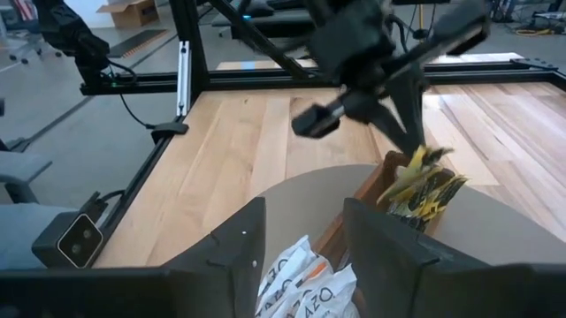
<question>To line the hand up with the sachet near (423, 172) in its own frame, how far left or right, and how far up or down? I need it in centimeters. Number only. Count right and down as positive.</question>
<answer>11.3, 4.1</answer>
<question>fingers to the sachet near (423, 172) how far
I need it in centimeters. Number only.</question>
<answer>17.9</answer>
